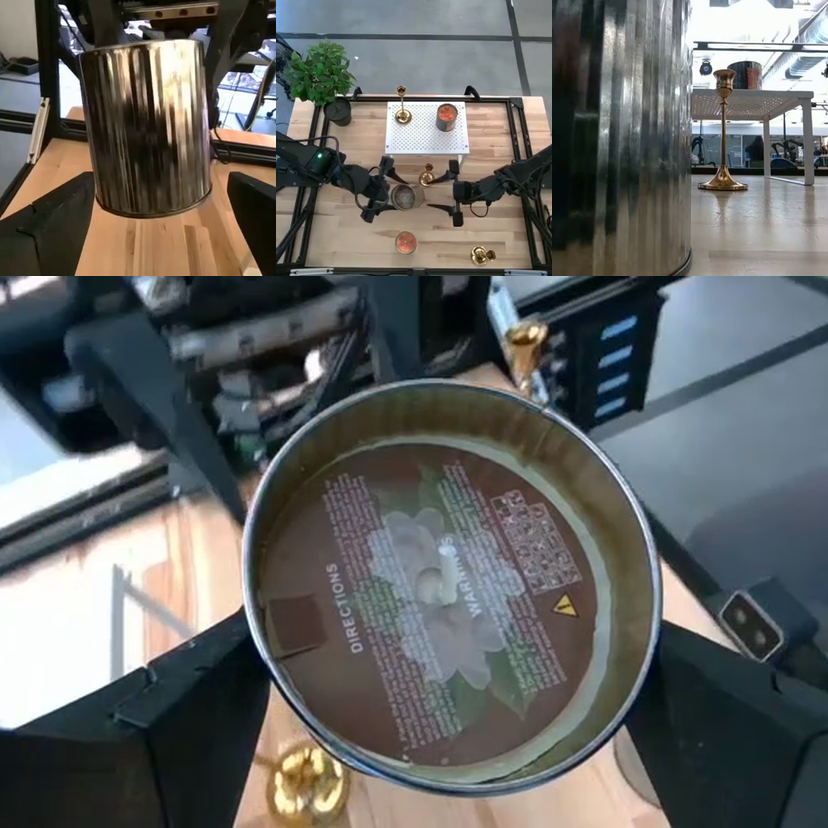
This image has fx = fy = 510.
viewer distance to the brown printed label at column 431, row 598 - 101mm
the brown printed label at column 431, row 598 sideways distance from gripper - 3mm to the left
